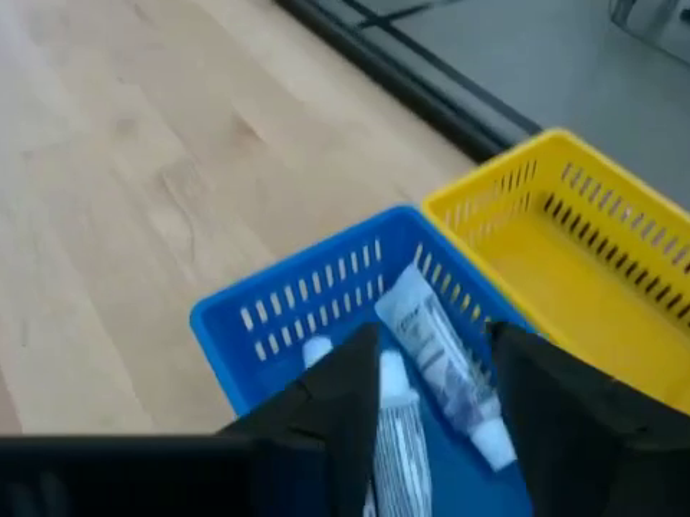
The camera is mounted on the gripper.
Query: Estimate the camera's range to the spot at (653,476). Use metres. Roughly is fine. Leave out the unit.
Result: 0.05
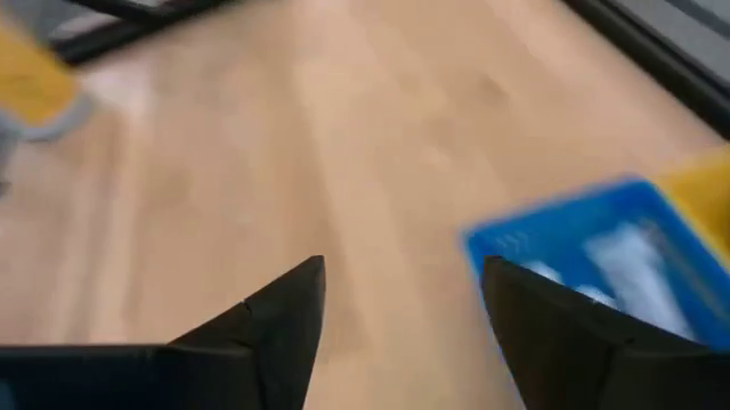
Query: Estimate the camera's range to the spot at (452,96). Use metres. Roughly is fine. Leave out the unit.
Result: 0.35
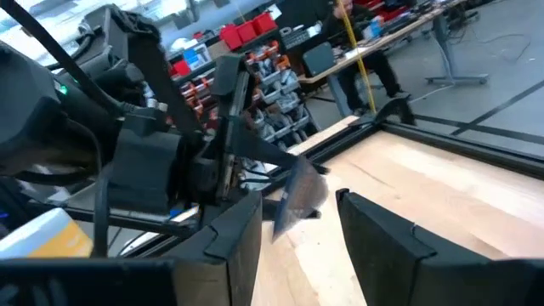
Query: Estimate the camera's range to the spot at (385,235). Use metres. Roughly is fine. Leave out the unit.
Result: 0.07
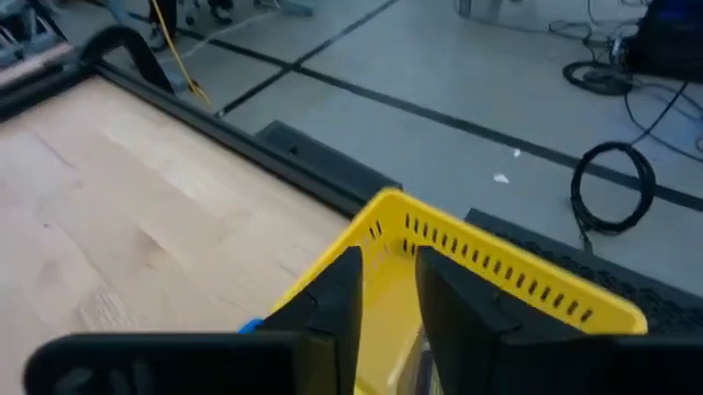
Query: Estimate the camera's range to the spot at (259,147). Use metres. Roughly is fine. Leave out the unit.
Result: 0.34
